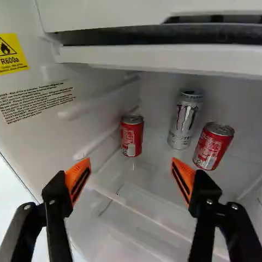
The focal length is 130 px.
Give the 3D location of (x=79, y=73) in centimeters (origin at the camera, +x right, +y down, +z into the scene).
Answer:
(-7.8, -8.6, 19.8)

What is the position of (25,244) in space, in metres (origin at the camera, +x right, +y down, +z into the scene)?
(-0.079, 0.085, 0.090)

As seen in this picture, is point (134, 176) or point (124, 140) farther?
point (134, 176)

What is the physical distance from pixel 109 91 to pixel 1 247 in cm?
25.4

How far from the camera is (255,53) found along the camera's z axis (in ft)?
0.274

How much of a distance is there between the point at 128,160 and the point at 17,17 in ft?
1.365

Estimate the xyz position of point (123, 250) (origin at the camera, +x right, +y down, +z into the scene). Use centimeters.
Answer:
(-2.5, 40.1, 41.9)

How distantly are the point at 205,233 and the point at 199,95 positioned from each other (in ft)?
0.891

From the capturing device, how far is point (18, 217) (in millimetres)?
97

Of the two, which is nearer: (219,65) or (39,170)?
(219,65)

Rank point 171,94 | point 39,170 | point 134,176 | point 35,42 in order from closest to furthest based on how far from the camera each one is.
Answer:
1. point 35,42
2. point 39,170
3. point 171,94
4. point 134,176

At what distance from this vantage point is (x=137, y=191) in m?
0.437

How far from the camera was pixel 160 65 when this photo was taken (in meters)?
0.113

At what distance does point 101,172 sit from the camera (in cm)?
32.0

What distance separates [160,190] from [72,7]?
1.543 ft

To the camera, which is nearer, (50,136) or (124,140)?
(50,136)

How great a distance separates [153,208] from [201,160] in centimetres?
21.8

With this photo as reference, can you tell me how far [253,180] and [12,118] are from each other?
0.548 metres

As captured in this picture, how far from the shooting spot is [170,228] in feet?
0.652

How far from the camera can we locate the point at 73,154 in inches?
8.93

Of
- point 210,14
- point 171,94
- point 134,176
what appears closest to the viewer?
point 210,14

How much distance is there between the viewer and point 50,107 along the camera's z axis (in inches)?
6.77

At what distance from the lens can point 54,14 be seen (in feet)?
0.398
